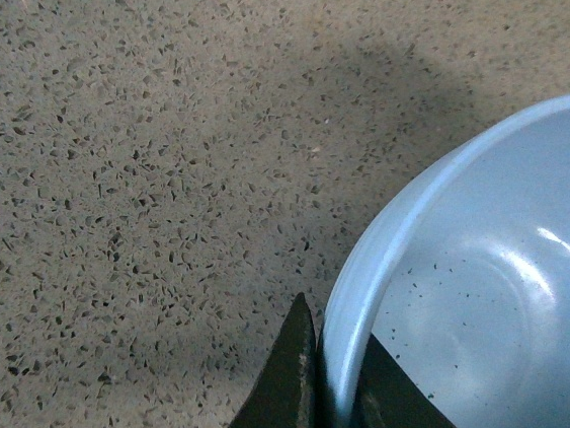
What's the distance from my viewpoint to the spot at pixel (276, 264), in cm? 13.2
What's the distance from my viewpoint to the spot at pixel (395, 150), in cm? 15.5
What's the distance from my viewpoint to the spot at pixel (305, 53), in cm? 15.0
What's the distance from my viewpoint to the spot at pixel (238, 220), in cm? 13.1
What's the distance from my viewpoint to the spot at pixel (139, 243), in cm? 12.0
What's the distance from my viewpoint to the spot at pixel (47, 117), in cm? 11.8
